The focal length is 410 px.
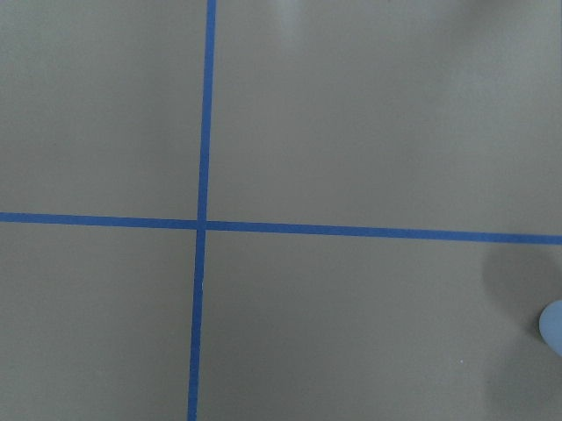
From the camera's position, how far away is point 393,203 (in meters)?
0.44

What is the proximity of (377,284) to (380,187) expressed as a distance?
0.10 m

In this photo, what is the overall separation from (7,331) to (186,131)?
28.8cm

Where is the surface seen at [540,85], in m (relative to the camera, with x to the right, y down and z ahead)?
(0.286, -0.141, 0.449)

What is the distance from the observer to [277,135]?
446 mm

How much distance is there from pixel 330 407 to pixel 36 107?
45.5 cm

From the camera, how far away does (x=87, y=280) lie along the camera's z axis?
0.44 metres

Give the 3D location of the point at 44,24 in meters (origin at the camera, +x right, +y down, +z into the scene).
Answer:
(-0.264, -0.209, 0.452)

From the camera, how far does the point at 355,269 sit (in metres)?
0.44

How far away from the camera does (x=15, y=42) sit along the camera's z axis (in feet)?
1.48

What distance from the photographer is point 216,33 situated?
45.2cm

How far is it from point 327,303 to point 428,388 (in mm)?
140

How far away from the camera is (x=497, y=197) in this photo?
0.44 metres

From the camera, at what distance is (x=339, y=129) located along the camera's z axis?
0.45 m

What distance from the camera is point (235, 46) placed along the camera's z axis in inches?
17.75

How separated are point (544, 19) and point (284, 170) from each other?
337 mm

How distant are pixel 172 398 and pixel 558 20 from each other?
0.59 m

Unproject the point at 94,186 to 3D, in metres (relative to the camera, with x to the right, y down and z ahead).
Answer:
(-0.203, -0.029, 0.443)
